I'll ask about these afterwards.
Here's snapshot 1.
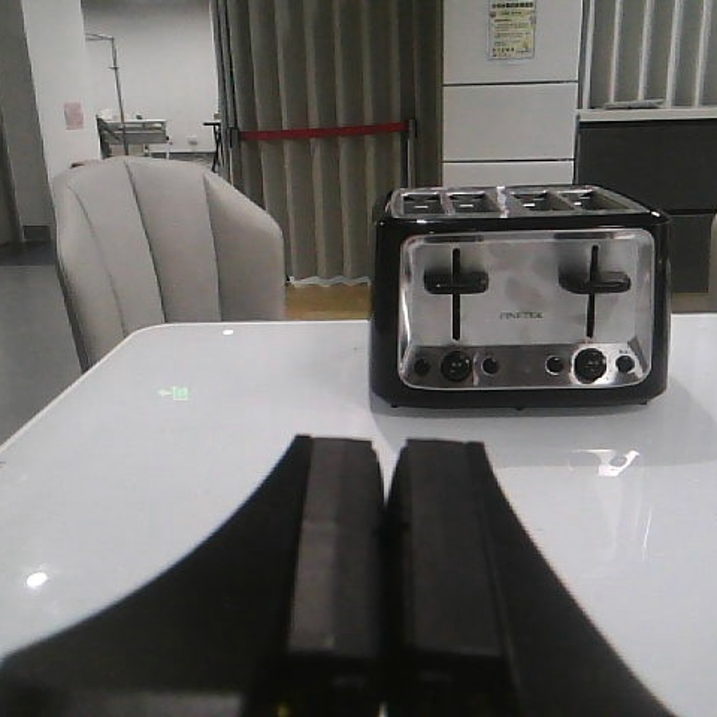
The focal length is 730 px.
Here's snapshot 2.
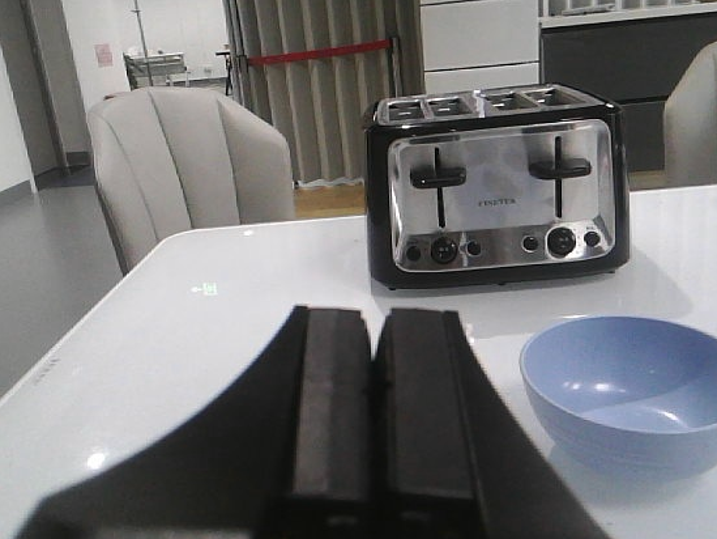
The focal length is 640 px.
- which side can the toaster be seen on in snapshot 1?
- right
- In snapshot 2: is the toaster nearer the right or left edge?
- right
